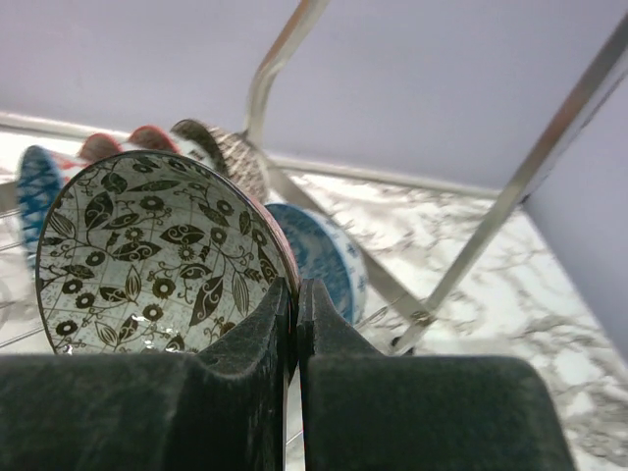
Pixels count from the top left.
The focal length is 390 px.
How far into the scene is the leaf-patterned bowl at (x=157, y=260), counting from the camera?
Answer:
18.2 centimetres.
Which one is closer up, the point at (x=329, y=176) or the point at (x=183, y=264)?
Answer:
That's the point at (x=183, y=264).
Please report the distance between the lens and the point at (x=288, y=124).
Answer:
It's roughly 51.9 centimetres from the lens.
